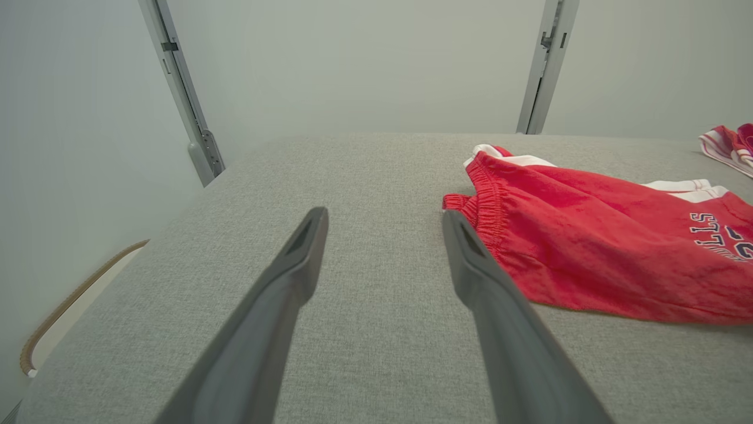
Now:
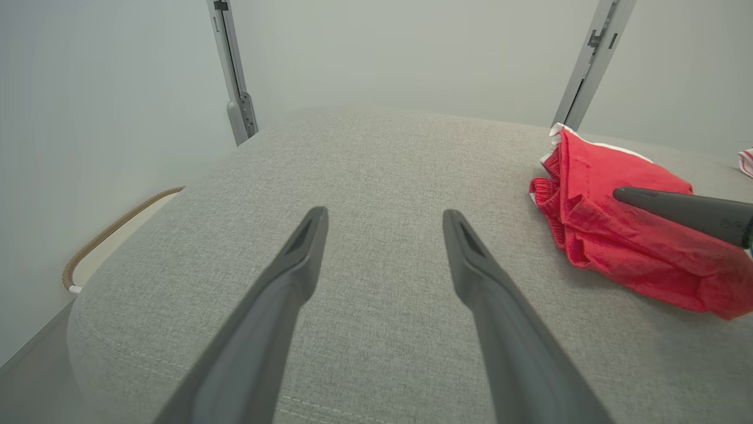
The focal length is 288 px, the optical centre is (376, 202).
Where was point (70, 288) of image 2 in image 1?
[29, 373]
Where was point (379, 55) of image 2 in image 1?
[338, 79]
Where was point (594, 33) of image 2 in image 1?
[544, 35]
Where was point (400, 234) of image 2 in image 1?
[373, 279]
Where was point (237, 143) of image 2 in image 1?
[203, 185]
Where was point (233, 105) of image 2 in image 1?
[194, 145]
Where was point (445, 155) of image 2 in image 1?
[412, 179]
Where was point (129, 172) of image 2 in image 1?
[85, 233]
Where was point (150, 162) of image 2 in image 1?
[108, 219]
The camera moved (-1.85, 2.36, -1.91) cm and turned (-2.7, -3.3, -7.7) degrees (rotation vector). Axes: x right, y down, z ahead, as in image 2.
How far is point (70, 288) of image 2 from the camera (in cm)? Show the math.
Match in image 1: (29, 373)
Lens distortion: too large to triangulate
Depth: about 41.7 cm
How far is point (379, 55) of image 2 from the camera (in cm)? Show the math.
Match in image 1: (338, 79)
Lens distortion: small
With the camera's turn undone = (338, 79) rotated by (2.7, 3.3, 7.7) degrees = (372, 60)
Parallax in x = 372 - 379 = -7 px, too small to triangulate
Depth: about 80.4 cm
